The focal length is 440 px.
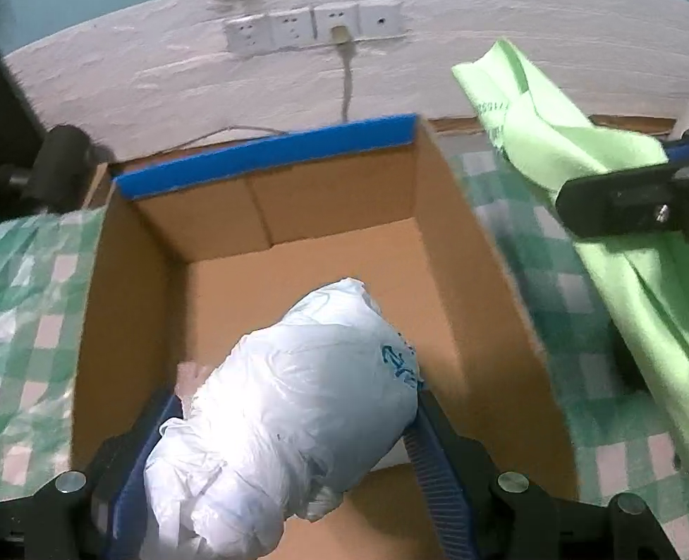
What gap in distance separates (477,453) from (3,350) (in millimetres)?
420

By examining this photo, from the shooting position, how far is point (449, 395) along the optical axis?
0.283 meters

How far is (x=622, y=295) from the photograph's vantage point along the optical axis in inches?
4.54

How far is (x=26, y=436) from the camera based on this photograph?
274 millimetres

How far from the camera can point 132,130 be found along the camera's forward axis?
85.6 centimetres

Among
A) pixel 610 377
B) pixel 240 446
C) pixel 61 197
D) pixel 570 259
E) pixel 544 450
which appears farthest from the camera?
pixel 61 197

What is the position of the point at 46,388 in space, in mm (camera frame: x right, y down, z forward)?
(-253, 95, 300)

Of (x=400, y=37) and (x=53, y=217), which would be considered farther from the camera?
(x=400, y=37)

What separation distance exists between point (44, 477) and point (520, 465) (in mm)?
342

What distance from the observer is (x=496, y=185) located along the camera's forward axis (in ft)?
1.166

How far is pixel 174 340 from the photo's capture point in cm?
31.8

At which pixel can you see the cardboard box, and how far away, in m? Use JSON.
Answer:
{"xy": [222, 225], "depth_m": 0.328}

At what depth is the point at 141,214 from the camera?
302 millimetres

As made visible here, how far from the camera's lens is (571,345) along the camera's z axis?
28.3 centimetres

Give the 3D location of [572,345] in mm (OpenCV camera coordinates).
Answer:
(168, 47, 282)

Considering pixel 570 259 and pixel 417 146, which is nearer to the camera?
pixel 417 146

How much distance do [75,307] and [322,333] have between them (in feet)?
1.117

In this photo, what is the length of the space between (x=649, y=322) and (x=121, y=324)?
0.273 meters
